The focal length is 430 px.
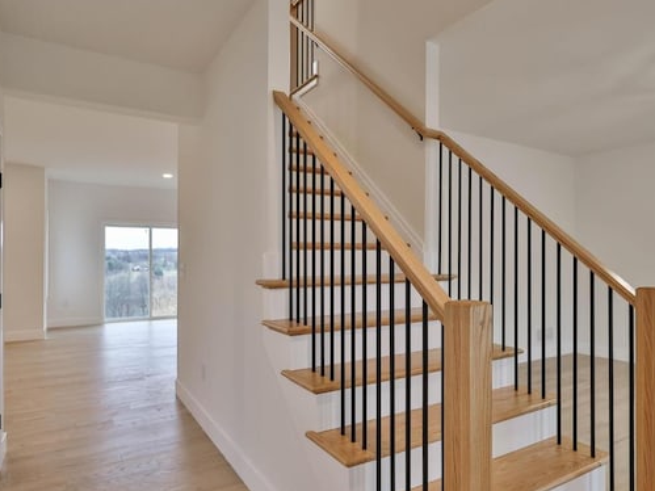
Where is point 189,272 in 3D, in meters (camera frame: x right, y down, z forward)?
(-1.11, 0.22, 3.43)

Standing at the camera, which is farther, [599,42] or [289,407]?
[599,42]

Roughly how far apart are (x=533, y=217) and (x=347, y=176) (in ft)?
3.43

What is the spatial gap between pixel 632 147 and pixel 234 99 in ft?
14.7

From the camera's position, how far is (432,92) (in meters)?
2.80

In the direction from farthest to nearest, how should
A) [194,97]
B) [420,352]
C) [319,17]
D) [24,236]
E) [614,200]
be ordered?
1. [24,236]
2. [614,200]
3. [319,17]
4. [194,97]
5. [420,352]

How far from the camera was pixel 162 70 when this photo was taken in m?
3.08

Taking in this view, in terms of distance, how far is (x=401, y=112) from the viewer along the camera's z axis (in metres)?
2.88

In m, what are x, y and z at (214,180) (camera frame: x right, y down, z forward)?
(-0.78, -0.45, 2.93)

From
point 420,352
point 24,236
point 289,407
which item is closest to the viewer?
point 289,407

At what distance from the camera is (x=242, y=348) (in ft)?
7.90

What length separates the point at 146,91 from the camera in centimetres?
303

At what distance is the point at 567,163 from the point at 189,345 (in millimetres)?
4678

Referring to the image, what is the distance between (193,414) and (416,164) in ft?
8.21

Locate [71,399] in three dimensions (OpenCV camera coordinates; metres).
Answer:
(-2.23, 1.34, 3.67)

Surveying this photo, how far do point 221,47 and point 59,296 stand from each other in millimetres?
6532

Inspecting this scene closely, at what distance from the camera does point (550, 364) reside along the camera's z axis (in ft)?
14.9

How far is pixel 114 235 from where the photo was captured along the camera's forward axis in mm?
8124

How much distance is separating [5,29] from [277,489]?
120 inches

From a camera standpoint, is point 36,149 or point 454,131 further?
point 36,149

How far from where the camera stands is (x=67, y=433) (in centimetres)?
296

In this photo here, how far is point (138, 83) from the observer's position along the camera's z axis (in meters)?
2.99

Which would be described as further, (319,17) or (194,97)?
(319,17)
